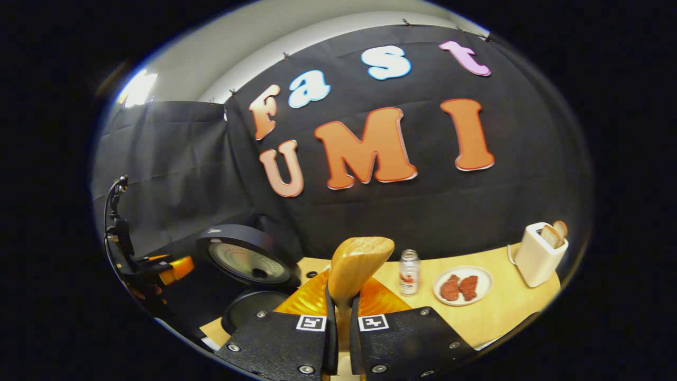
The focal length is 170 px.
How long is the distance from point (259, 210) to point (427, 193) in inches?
35.58

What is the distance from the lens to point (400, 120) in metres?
0.556

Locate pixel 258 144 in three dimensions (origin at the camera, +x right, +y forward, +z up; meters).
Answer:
(-0.424, 0.782, 0.292)

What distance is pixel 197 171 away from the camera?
0.883 metres

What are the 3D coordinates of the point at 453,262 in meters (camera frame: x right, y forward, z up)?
(0.452, 0.508, -0.310)

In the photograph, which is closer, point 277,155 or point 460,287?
point 460,287

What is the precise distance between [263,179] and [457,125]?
3.131 ft

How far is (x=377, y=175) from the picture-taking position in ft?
2.144

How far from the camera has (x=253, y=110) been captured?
2.342ft

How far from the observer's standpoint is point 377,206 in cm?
69.1

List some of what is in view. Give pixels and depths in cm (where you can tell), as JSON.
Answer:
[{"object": "small bottle", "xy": [409, 272], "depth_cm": 39.7}, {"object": "white toaster", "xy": [537, 259]}, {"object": "wooden spoon", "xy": [359, 264], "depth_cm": 8.5}, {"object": "open rice cooker", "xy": [246, 259]}, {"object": "white plate", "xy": [478, 296]}, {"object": "wooden table", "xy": [502, 317]}]

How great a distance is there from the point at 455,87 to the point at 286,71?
78.2 cm

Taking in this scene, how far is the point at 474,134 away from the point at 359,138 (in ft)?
1.533

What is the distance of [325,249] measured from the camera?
2.903 ft

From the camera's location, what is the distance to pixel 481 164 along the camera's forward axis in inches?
18.63

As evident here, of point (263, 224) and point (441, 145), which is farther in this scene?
point (263, 224)

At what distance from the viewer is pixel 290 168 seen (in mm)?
756

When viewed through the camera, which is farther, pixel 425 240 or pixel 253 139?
pixel 253 139
